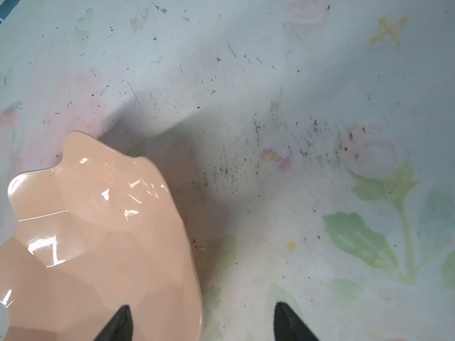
Q: How far ahead of the fingertips is the peach bowl at x=88, y=253, measured along the gripper's pointing direction? (Unit: millimetres)
A: 146 millimeters
Q: Relative to the hand, does the peach bowl at x=88, y=253 fall on the left or right?
A: Left
